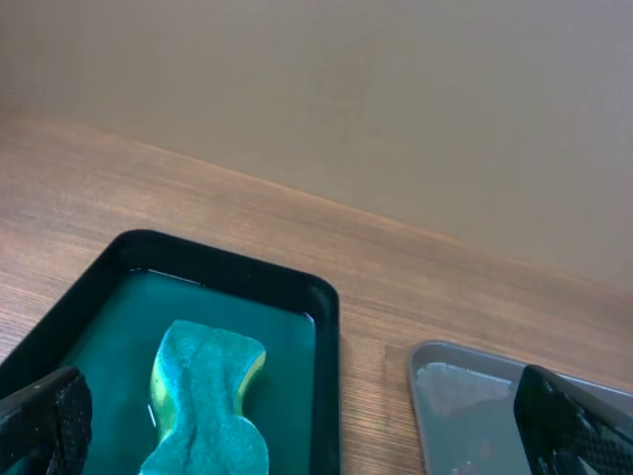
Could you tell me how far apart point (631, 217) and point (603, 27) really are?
about 264 millimetres
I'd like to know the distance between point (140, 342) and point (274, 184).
about 346 millimetres
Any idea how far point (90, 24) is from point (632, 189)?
about 737 millimetres
